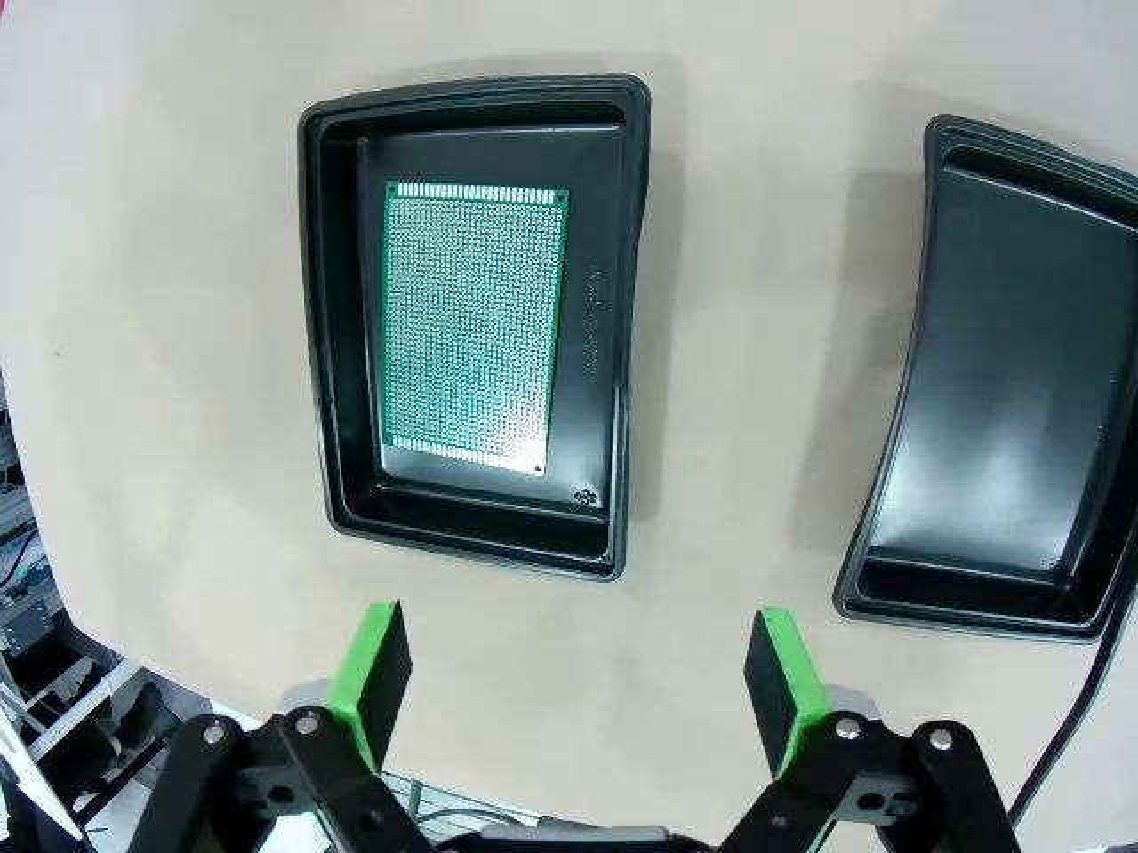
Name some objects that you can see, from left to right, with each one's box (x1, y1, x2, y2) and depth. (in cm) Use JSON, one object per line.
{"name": "black plastic tray", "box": [299, 75, 649, 579], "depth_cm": 22.4}
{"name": "green perforated circuit board", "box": [381, 183, 569, 474], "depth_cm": 25.5}
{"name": "black plastic tray", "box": [834, 116, 1138, 640], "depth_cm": 22.9}

